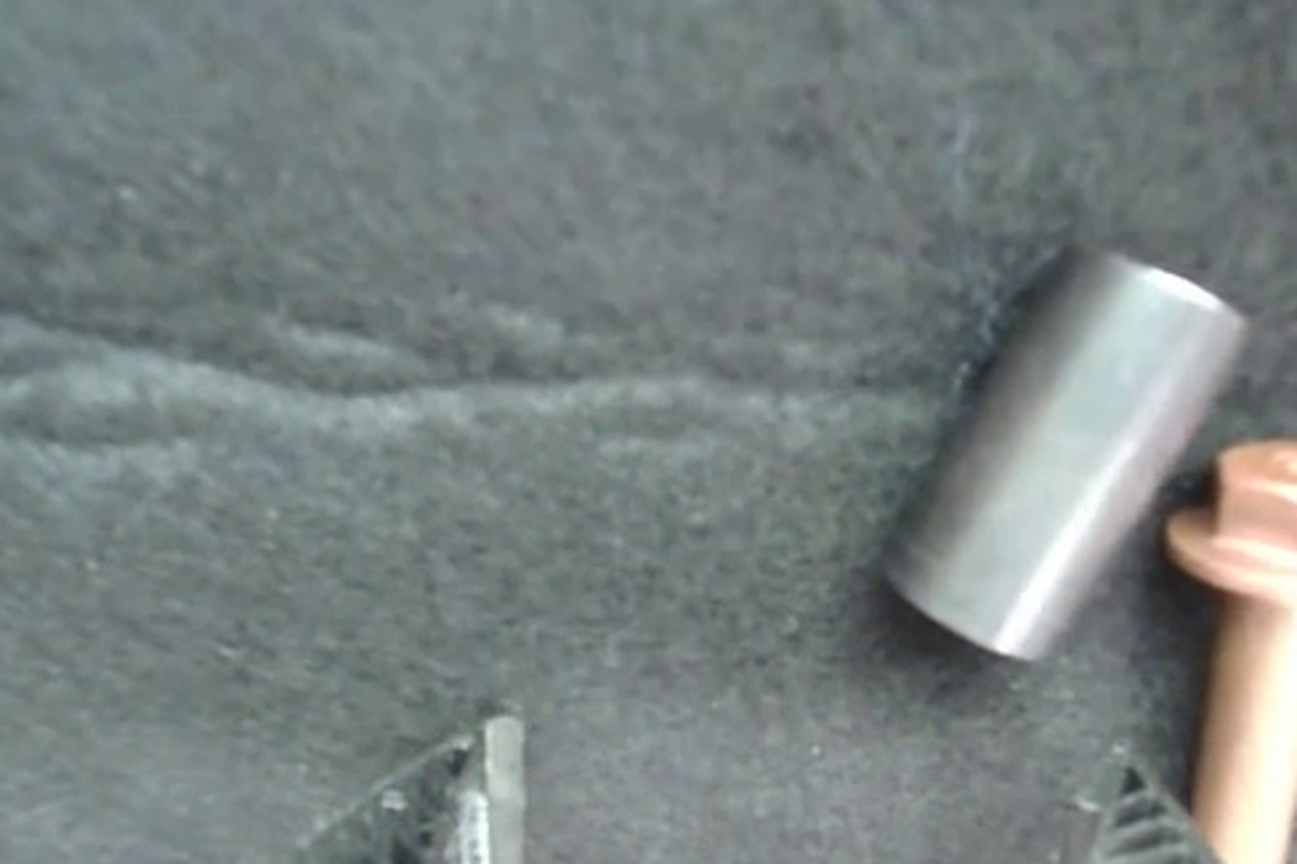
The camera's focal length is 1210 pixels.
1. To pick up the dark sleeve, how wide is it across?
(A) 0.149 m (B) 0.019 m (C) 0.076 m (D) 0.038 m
B
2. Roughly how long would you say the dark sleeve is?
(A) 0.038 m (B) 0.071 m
A
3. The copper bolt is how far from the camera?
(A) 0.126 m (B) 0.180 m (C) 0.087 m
A
